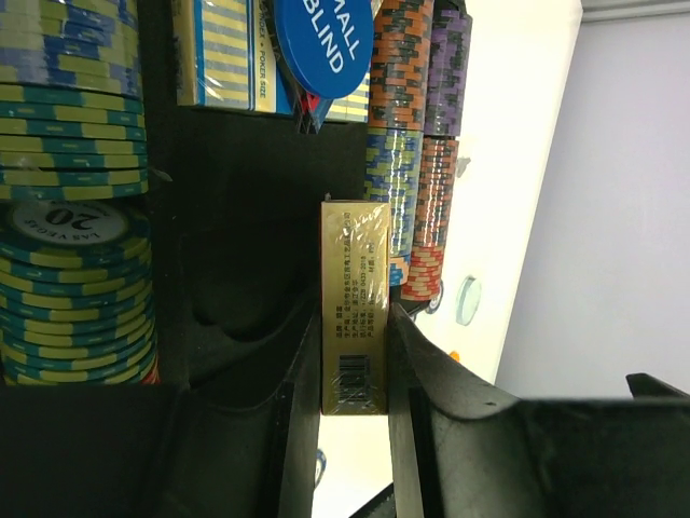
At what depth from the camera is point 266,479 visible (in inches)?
2.50

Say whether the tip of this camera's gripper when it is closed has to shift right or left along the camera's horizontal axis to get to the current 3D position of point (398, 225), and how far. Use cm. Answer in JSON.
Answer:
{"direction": "right", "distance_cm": 2.4}

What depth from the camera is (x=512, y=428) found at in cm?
3.5

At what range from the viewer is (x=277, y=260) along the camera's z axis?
0.198 metres

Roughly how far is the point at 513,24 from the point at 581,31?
1.213ft

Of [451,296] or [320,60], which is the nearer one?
[320,60]

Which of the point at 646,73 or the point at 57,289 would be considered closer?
the point at 57,289

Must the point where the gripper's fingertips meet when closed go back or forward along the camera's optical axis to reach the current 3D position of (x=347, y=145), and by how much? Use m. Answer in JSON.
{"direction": "forward", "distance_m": 0.049}

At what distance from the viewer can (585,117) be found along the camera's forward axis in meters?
0.740

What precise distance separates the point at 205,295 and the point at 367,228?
81 mm

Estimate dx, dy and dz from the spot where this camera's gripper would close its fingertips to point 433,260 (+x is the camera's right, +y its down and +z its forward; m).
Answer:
(0.053, -0.018, 0.125)

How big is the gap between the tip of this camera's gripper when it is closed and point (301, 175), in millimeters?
66

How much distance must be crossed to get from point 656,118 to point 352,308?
0.790 metres

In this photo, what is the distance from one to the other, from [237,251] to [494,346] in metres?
0.627

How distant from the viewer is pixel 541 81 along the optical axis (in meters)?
0.616

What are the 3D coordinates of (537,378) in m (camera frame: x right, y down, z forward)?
(0.351, 0.223, 0.786)

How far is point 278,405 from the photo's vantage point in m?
0.066

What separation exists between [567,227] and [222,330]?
28.88 inches

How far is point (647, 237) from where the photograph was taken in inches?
27.09

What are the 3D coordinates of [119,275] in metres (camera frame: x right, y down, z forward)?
(-0.061, 0.004, 0.111)

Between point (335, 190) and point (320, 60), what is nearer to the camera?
point (320, 60)

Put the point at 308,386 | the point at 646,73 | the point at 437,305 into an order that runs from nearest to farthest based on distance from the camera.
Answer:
the point at 308,386 < the point at 437,305 < the point at 646,73

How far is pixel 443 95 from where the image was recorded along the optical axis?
0.799 feet

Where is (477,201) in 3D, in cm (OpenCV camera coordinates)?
(15.1, -7.0, 50.4)

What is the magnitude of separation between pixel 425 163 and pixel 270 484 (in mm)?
218

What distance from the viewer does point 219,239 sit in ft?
0.541

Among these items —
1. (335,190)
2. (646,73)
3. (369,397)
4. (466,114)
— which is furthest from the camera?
(646,73)
